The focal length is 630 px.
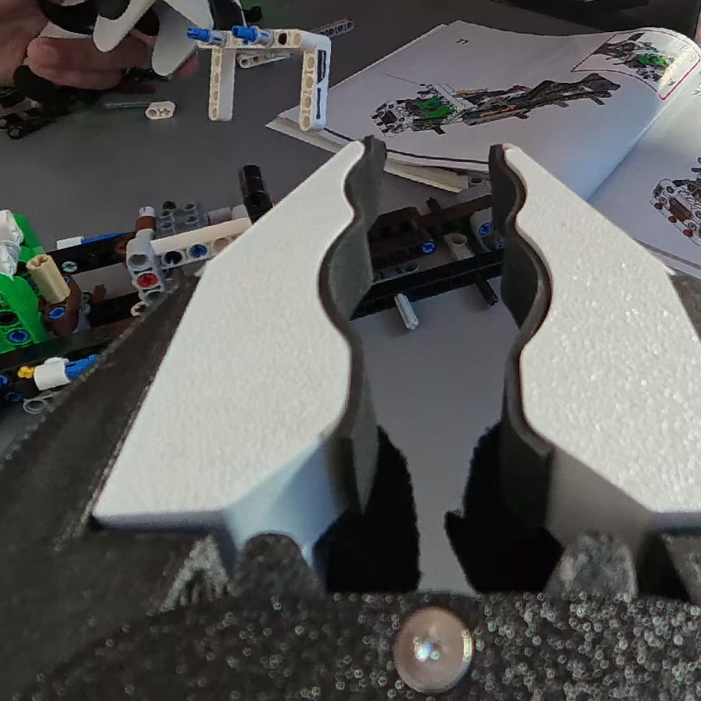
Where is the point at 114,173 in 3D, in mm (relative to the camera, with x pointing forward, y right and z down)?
(341, -121, -98)

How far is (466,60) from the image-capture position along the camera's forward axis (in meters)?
0.37

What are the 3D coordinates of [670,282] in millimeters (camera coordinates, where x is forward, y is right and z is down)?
(87, 47, -10)

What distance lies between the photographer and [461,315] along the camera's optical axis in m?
0.24

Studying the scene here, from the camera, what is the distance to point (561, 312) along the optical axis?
3.35 inches

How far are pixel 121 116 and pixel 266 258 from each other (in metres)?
0.34

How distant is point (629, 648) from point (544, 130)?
10.36 inches

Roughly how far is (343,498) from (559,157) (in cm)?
22.6

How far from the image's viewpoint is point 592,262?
9.2 centimetres

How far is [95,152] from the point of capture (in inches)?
14.13

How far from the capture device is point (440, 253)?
26.0 cm

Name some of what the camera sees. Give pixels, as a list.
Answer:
- truck chassis [83, 284]

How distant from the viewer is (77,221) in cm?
31.5

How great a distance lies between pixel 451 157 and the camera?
0.930 feet
